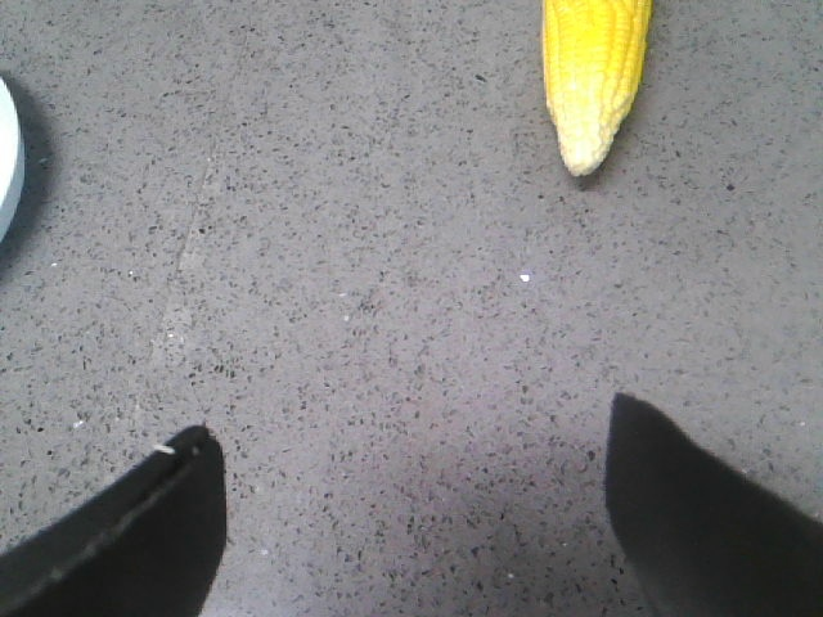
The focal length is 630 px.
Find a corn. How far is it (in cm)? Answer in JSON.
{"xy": [593, 37], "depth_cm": 27.4}
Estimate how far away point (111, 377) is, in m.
0.255
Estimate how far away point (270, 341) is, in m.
0.260
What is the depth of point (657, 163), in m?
0.293
